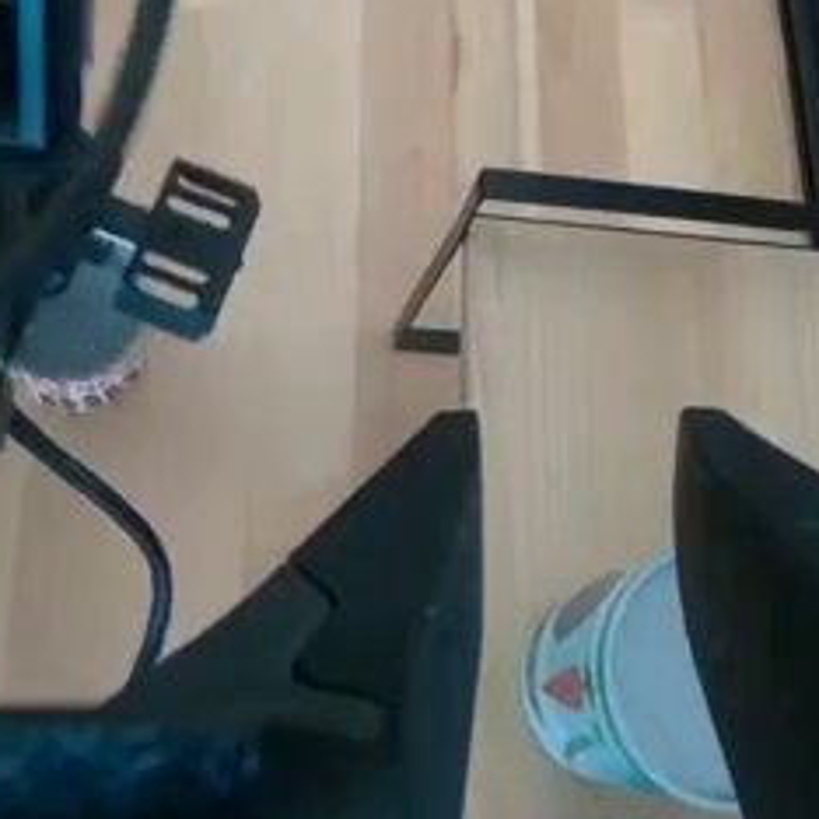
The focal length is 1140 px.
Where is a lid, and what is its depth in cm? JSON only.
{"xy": [656, 701], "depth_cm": 27.9}
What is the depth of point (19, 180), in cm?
26.3
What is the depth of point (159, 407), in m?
0.502
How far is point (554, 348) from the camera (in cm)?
39.1
